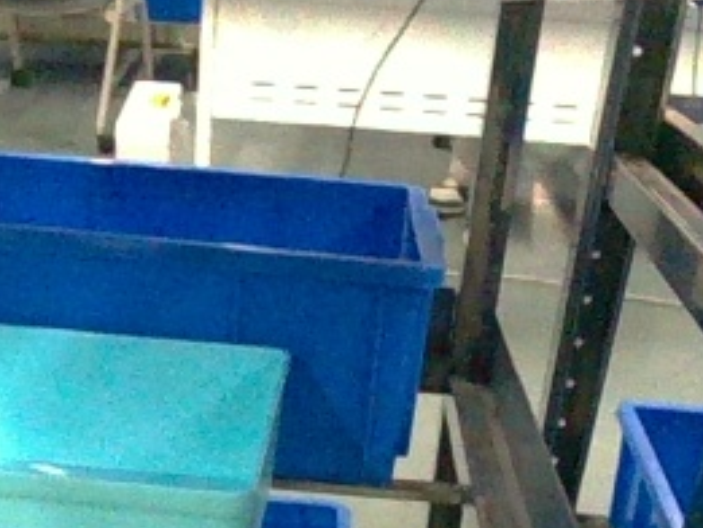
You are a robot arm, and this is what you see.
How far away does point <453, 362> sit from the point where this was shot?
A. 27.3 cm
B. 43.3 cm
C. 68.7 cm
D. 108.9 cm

D. 108.9 cm

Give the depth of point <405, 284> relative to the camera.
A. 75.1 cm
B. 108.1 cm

A. 75.1 cm

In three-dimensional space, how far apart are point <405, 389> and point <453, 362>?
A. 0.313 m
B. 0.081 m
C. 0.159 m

A. 0.313 m

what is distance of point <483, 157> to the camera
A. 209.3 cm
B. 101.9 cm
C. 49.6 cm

B. 101.9 cm

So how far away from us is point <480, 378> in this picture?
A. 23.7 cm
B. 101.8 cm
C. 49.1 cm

B. 101.8 cm

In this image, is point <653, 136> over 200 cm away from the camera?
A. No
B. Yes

A. No

